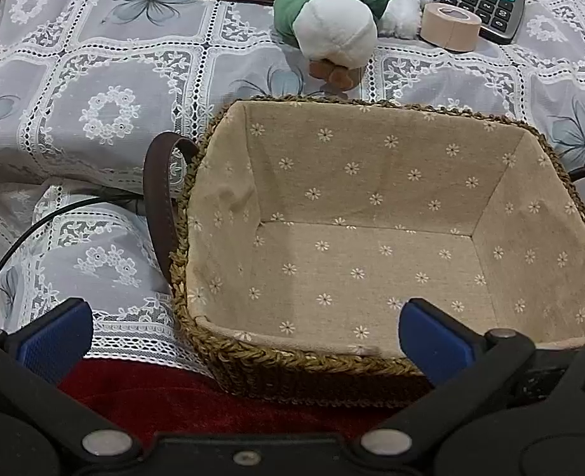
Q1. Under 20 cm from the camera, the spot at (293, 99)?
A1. no

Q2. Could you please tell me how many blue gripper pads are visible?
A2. There are two blue gripper pads visible.

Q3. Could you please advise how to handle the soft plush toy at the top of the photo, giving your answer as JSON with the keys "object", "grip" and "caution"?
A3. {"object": "plush toy", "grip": "close gently around the body", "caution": "avoid pulling on the small parts"}

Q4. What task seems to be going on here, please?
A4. Possibly putting things into a basket

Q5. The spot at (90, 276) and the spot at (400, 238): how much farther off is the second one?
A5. 6.7 cm

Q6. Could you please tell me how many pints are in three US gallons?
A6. 24 US pints

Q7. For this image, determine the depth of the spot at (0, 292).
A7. 32.9 cm

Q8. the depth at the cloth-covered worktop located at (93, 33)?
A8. 34.0 cm

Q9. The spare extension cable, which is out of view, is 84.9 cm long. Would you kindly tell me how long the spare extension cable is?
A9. 84.9 cm

